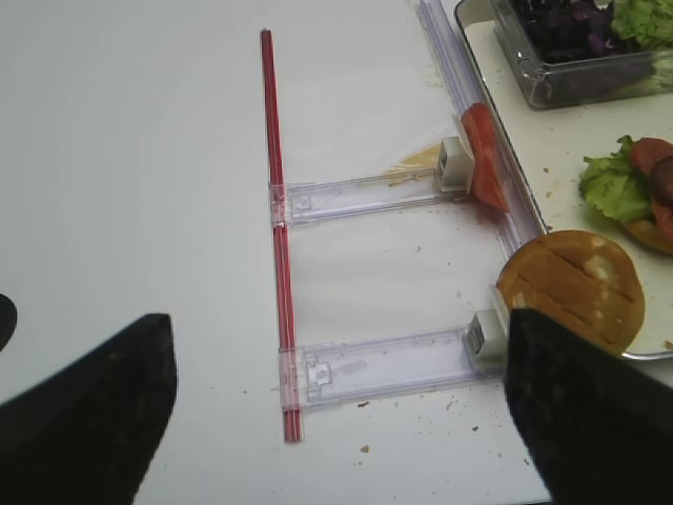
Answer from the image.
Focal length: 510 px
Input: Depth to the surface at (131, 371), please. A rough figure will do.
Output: Around 96 mm
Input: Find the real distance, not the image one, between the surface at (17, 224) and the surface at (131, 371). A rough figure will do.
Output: Around 328 mm
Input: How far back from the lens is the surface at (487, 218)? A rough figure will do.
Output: Around 349 mm
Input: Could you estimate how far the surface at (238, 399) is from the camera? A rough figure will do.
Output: Around 298 mm
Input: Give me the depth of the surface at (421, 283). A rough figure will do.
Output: Around 328 mm
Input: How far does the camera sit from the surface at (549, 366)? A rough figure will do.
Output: Around 99 mm
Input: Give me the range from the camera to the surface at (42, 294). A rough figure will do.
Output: Around 336 mm
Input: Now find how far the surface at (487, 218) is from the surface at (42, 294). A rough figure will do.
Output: Around 296 mm
